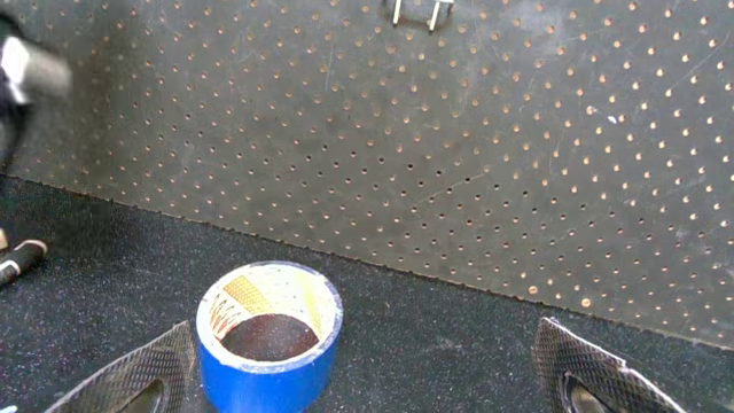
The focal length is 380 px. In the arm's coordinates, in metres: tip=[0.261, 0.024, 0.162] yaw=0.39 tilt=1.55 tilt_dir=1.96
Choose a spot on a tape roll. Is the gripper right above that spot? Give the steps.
Tape roll: at (271, 287)
Where the gripper would land: below the picture
Gap right in the picture ~ -0.050 m
Gap up in the picture ~ 0.134 m
Picture right, in the arm's axes = (cos(yaw), sin(yaw)) = (cos(0.39), sin(0.39)) = (0.925, 0.380)
Picture up, in the arm's axes = (-sin(yaw), cos(yaw)) = (-0.380, 0.925)
Move = gap right * picture right + gap up * picture up = -0.050 * (0.925, 0.380) + 0.134 * (-0.380, 0.925) = (-0.097, 0.105) m
Goal = tip + move = (0.261, 0.024) + (-0.097, 0.105) = (0.164, 0.129) m
Length of the move = sqrt((-0.097)**2 + 0.105**2) = 0.143 m
Lined up (within 0.02 m)? 0.143 >= 0.02, so no
